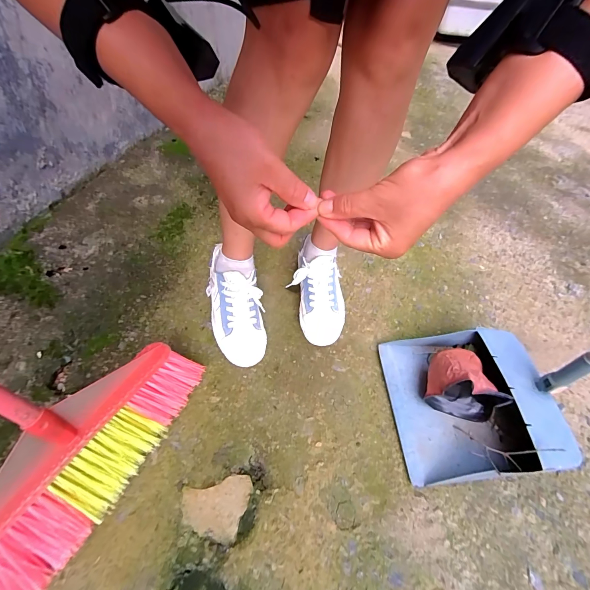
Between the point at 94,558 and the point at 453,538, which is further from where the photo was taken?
the point at 453,538

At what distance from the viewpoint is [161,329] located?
1.918ft

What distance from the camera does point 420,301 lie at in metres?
0.692

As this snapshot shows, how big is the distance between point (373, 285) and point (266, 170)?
1.737 feet

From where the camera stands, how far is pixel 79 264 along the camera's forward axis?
62.4 cm

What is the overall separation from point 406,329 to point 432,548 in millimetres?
360

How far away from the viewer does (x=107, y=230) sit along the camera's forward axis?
26.97 inches

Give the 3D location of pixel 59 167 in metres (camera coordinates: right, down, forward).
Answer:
(-0.514, -0.279, 0.662)

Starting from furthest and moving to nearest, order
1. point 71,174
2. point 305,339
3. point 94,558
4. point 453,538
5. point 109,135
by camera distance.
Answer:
point 109,135 → point 71,174 → point 305,339 → point 453,538 → point 94,558

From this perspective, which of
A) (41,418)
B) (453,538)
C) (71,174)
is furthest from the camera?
(71,174)

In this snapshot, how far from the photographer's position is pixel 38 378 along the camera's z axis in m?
0.495

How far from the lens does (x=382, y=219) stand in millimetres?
243

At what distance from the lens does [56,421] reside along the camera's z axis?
0.360 metres

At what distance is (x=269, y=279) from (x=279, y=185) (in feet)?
1.511

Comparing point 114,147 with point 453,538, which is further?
point 114,147

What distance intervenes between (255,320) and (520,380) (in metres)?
0.463

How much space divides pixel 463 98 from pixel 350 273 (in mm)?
1306

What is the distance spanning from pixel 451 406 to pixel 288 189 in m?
0.493

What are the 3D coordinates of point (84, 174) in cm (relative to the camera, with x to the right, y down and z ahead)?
(-50.6, -29.0, 72.9)

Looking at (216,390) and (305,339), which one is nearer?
(216,390)

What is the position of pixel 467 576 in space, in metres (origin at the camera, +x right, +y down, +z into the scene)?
(0.234, 0.383, 0.412)

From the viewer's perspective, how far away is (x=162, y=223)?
0.733 m

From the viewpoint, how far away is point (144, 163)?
0.832m
